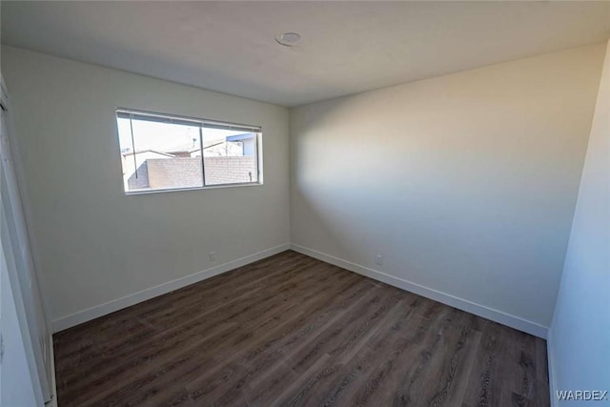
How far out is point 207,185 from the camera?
3.27m

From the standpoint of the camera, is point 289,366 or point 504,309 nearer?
point 289,366

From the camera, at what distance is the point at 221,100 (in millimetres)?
3201

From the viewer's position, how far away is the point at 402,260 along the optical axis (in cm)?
307

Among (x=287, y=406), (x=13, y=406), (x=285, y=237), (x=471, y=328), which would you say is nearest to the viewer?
(x=13, y=406)

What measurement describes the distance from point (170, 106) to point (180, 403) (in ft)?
8.86

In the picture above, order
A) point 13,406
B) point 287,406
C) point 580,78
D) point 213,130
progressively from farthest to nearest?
point 213,130
point 580,78
point 287,406
point 13,406

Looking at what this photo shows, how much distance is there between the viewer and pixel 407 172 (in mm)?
2895

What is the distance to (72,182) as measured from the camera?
88.4 inches

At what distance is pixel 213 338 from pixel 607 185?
289 centimetres

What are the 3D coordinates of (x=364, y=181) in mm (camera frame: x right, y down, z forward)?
(782, -288, 3297)

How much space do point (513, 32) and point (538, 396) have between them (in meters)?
2.45

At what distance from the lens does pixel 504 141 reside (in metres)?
2.25

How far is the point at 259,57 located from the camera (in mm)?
2105

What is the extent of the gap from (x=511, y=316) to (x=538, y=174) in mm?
1329

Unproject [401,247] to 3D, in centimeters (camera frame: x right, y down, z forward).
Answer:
(118, 53, 306)

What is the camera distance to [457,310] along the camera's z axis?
8.68 feet

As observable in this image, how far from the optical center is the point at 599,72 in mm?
1835

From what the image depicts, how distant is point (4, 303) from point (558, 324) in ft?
10.9

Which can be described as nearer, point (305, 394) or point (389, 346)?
point (305, 394)

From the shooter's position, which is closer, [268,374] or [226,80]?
[268,374]

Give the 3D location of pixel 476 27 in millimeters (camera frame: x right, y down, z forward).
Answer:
(1101, -1135, 1616)

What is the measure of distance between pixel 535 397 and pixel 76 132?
161 inches
